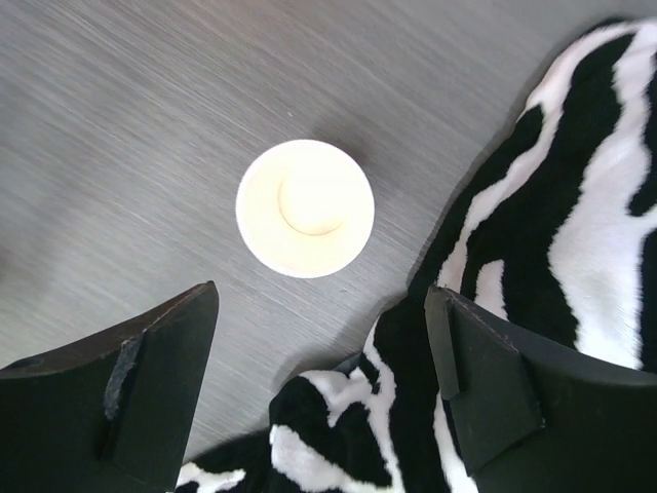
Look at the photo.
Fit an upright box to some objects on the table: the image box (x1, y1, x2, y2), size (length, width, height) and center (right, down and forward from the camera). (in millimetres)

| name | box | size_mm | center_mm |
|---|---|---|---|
| white round cup | [236, 140, 375, 278] | [87, 86, 103] | [-13, -33, 309] |

